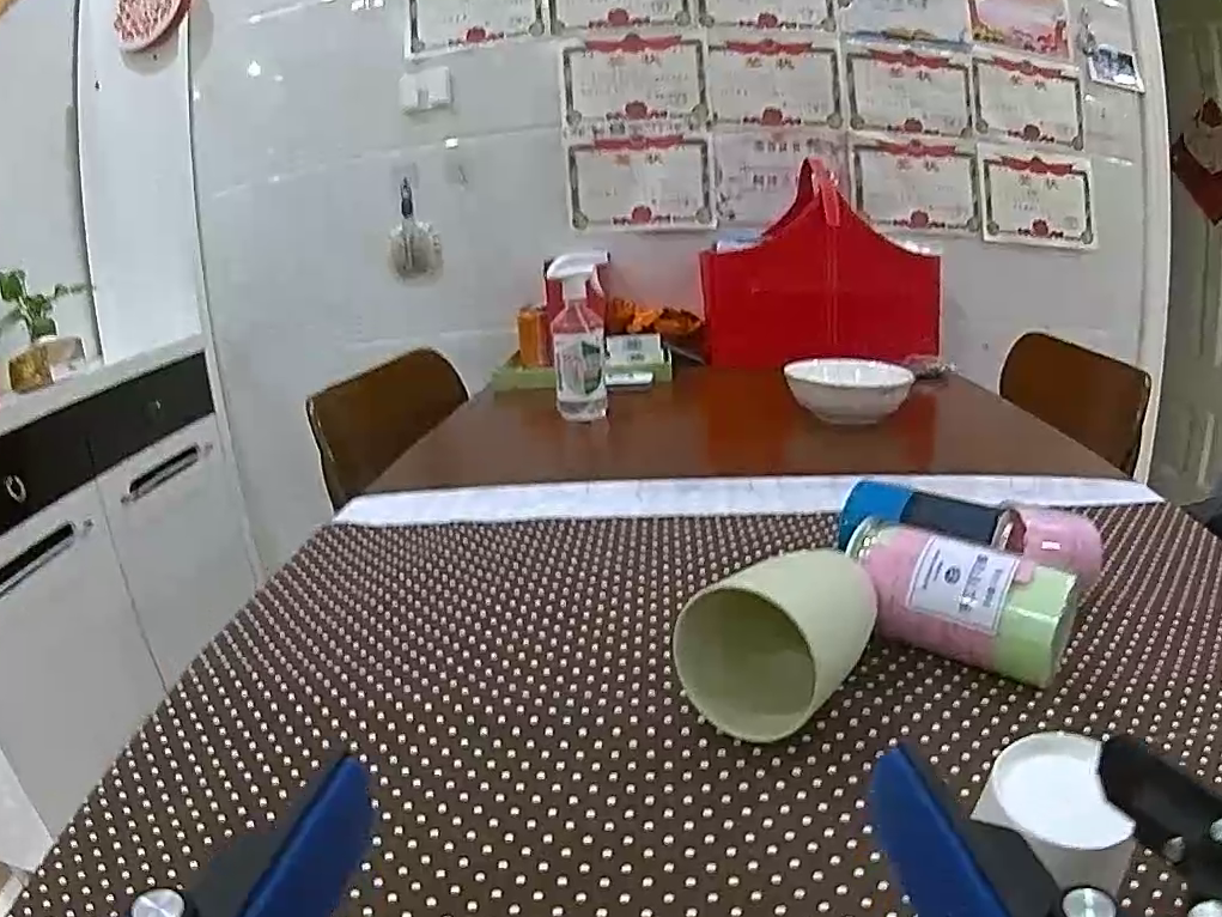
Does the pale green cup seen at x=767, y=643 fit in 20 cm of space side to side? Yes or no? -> Yes.
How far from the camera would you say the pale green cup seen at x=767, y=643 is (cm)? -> 38.1 cm.
